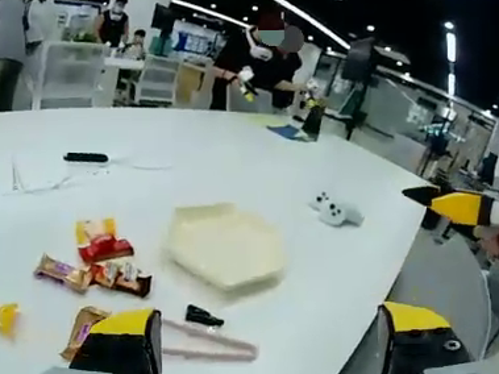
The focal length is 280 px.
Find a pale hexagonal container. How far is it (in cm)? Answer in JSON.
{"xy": [224, 246], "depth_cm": 47.1}
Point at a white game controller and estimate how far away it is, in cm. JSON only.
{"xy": [335, 210], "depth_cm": 67.6}
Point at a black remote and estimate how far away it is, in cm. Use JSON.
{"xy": [84, 158], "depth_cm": 57.1}
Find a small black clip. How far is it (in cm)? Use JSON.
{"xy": [203, 318], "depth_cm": 32.0}
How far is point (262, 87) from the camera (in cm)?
177.8
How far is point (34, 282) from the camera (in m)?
0.26
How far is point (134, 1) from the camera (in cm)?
421.9
